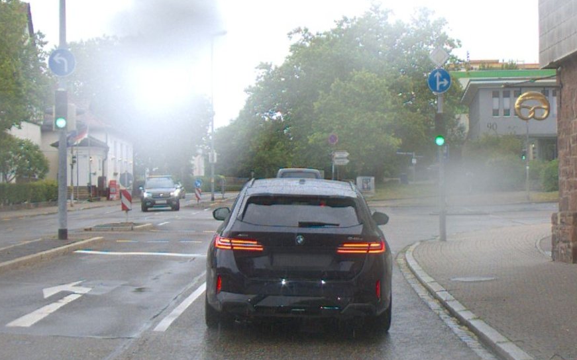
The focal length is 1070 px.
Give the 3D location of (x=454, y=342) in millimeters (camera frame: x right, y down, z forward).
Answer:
(1588, 1478, 10154)

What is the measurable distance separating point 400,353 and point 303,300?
1005mm

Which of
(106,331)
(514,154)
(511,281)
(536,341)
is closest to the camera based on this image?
(536,341)

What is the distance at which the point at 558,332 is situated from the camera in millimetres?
10311

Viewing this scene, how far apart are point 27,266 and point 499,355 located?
1028 centimetres

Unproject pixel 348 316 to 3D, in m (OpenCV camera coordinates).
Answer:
(0.55, 1.20, 9.81)

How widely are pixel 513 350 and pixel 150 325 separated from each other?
326 centimetres

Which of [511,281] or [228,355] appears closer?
[228,355]

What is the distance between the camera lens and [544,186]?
235ft

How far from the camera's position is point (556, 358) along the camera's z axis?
8.80 meters

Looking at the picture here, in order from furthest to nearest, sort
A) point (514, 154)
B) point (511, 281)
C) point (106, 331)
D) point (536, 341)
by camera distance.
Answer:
point (514, 154)
point (511, 281)
point (106, 331)
point (536, 341)

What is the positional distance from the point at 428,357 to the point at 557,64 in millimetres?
10207

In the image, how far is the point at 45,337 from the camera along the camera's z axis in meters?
10.2

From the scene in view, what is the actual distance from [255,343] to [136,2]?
1515cm

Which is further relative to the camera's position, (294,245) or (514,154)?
(514,154)

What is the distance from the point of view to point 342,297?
986 centimetres

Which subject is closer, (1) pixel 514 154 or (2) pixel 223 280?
(2) pixel 223 280

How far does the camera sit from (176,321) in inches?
428

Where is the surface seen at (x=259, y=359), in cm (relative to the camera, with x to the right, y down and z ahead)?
(-26, 156, 976)

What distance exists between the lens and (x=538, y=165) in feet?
252

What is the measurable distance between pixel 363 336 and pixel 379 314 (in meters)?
0.26

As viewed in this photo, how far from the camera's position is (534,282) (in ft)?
48.2

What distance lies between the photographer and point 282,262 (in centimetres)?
995
